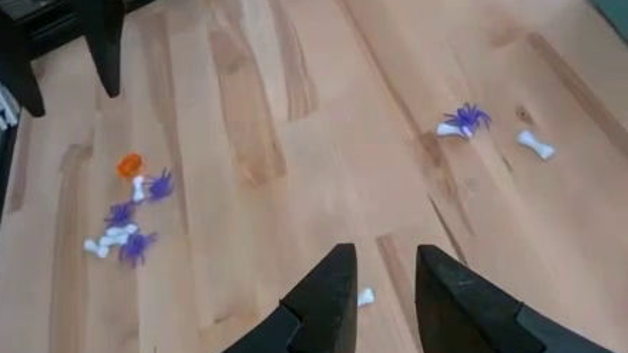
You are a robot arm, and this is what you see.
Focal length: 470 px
> Going 80 mm along the direction the fingers point: short of the bone at (x=536, y=148) still? (yes/no)
yes
> Measure the gap from the fingertips to the spider at (x=464, y=120). In mm, please. Tell me briefly.
Distance from the fingertips to the spider at (x=464, y=120): 243 mm.
> For the bone at (x=536, y=148), what's the left/right correction for the gripper? In mm, please. Use a full sentence.
Seen from the wrist camera, the bone at (x=536, y=148) is offset from the fingertips by 110 mm right.
